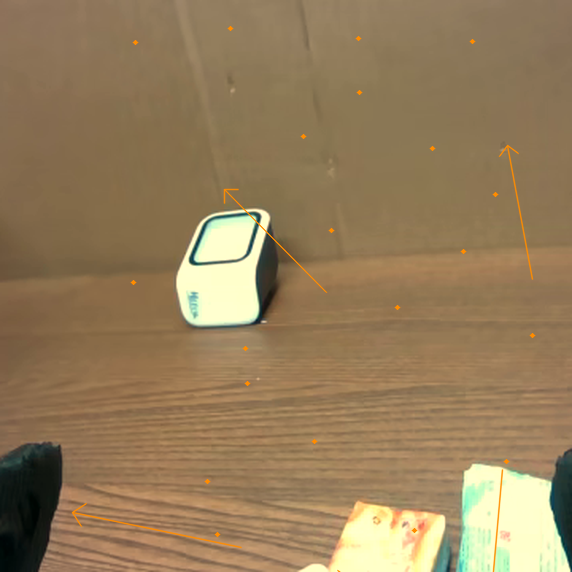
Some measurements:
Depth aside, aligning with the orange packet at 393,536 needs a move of four centimetres right and fifteen centimetres down.
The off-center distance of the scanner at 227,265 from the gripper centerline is nine centimetres left.
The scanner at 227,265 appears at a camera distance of fifty-three centimetres.
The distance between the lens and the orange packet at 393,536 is twenty-six centimetres.
